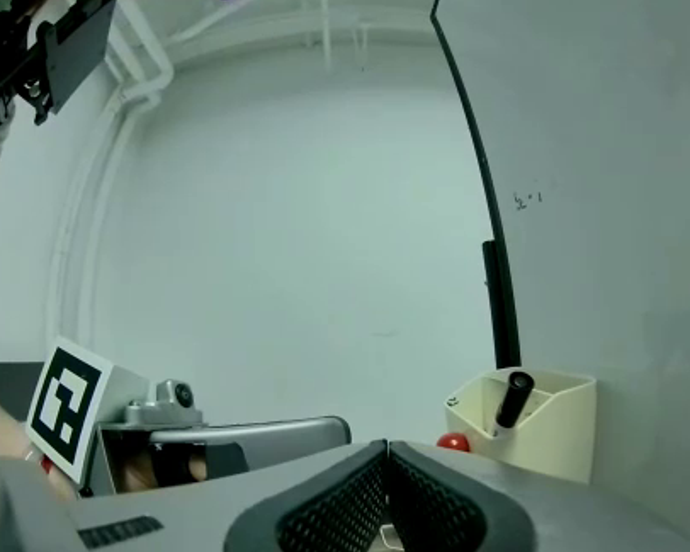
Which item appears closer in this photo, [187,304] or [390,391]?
[390,391]

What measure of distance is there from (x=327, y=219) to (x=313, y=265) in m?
0.304

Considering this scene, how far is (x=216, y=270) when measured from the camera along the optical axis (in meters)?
1.586

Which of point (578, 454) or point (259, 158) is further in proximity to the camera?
point (259, 158)

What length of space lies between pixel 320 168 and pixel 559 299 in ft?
5.655

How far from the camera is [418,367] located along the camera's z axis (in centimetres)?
135.8

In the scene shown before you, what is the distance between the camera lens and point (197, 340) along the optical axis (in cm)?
149.2

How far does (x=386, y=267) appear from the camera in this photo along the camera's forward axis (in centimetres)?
151.2

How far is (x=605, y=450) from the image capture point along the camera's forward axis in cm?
11.5

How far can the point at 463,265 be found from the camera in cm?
148.2

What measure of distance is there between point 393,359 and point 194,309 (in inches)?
49.92

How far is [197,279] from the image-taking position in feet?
5.199

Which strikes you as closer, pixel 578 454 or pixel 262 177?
pixel 578 454

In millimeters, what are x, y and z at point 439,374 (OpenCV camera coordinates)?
(538, 566, 1339)

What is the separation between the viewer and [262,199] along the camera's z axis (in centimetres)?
168.0

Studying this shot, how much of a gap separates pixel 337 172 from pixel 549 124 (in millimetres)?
1608

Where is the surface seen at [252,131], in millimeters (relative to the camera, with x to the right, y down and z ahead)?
(-715, -1095, 1837)

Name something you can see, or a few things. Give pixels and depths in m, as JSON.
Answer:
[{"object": "marker", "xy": [514, 396], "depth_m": 0.125}]
